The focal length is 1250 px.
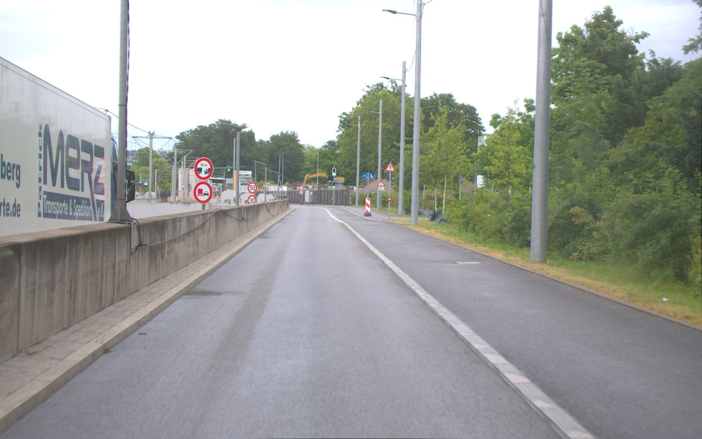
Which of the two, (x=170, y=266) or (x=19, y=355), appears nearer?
(x=19, y=355)

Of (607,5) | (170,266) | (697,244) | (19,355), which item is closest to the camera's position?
(19,355)

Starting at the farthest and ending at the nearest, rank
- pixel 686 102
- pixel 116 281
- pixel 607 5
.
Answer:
1. pixel 607 5
2. pixel 686 102
3. pixel 116 281

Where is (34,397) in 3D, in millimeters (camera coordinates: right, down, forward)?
(-2134, 1232, 8504)

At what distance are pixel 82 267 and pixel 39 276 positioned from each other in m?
1.90

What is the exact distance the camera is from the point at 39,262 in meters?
10.8

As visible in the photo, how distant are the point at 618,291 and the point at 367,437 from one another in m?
10.6

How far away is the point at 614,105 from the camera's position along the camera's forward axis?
38049 millimetres

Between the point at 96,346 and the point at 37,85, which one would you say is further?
the point at 37,85

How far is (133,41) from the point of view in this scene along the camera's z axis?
1684 centimetres

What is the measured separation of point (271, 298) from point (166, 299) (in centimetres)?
181

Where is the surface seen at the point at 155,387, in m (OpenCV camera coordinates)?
(-1.47, 1.30, 9.51)

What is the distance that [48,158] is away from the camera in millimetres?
19326

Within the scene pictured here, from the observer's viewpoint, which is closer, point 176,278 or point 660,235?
point 176,278

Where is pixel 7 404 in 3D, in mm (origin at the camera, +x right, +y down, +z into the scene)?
(-2230, 1226, 8193)

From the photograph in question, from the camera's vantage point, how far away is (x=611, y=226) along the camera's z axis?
26.6m

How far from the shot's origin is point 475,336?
12.8 meters

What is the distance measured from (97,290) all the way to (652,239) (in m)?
11.9

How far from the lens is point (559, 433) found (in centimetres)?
796

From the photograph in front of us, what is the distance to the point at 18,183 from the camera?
17351 millimetres

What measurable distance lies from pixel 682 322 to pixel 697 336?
1.29 m

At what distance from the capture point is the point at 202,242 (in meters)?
24.8

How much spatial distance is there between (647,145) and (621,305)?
58.0 feet
